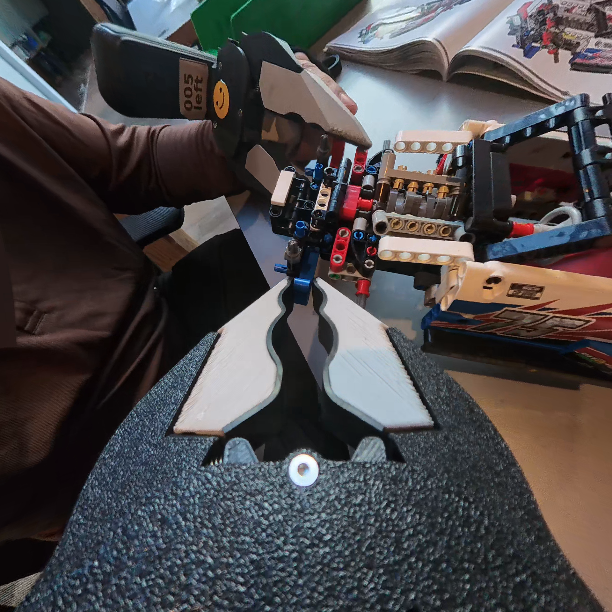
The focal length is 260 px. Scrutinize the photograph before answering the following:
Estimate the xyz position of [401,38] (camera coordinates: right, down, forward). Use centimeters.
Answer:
(12.6, -35.3, 33.9)

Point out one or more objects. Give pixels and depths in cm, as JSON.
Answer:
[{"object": "lego car", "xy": [397, 212], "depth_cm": 14.2}]

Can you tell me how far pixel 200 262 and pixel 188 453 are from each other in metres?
0.467

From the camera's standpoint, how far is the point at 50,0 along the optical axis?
388.8 cm

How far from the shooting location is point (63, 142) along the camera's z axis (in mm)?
304

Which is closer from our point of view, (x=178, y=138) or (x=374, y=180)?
(x=374, y=180)

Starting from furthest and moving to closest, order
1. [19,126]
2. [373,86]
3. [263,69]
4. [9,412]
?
[373,86] > [19,126] > [9,412] > [263,69]

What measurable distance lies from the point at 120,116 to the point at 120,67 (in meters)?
4.288

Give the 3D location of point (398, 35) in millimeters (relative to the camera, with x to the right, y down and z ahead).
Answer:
(126, -369, 350)

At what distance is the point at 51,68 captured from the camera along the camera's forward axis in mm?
4323

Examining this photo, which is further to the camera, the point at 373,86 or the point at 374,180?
the point at 373,86

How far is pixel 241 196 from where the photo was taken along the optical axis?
0.368 m

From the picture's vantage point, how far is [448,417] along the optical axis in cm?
6.6

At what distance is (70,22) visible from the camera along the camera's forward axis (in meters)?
4.156

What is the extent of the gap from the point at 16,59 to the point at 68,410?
5.090 m

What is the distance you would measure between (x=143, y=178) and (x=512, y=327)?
44.4cm

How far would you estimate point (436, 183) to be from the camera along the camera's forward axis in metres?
0.137

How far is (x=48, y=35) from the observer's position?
164.41 inches
